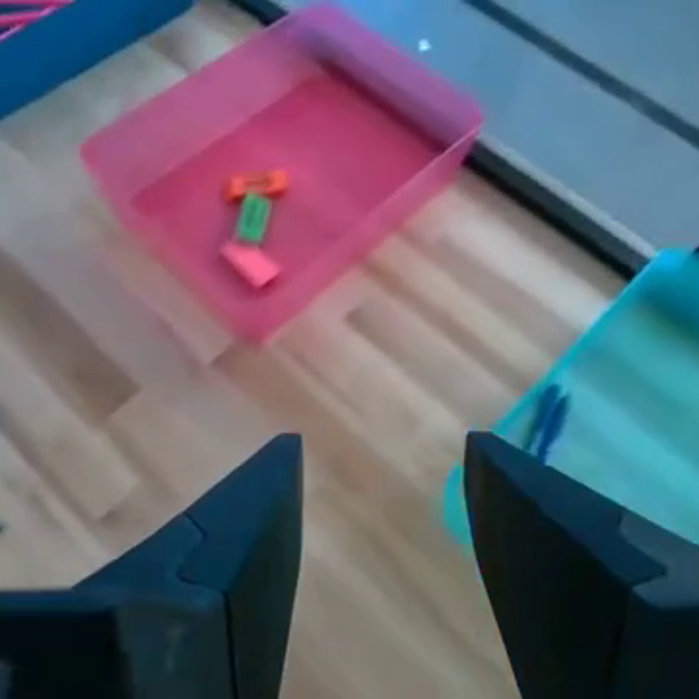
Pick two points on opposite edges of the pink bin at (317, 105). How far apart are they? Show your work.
Actual size ≈ 19.4 cm
Opposite edges: (214, 63), (370, 248)
Size in pixels = √((370 − 214)² + (248 − 63)²) = 242 px
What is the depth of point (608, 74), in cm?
195.7
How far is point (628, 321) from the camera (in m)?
0.49
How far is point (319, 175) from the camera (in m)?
0.53
